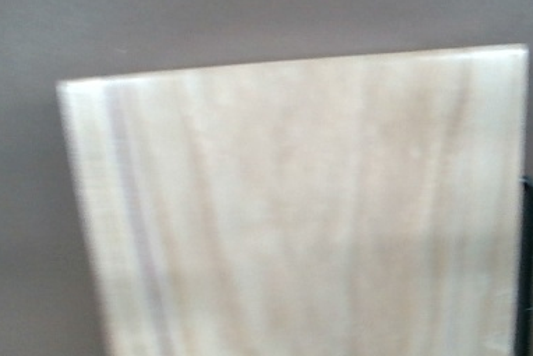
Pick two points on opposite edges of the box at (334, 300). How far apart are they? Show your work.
Real size: about 25.6 cm
Edges: (103, 317), (515, 288)
Size in pixels = sqrt((515 - 103)^2 + (317 - 288)^2) = 413 px
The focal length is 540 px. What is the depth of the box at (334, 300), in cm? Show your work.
Distance from the camera = focal length * real size / size in pixels = 540 * 25.6 / 413 = 33.5 cm
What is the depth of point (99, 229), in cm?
31.8
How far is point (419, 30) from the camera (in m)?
0.491
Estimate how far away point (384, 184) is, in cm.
31.1
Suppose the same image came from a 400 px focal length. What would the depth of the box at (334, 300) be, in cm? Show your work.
Distance from the camera = focal length * real size / size in pixels = 400 * 25.6 / 413 = 24.8 cm
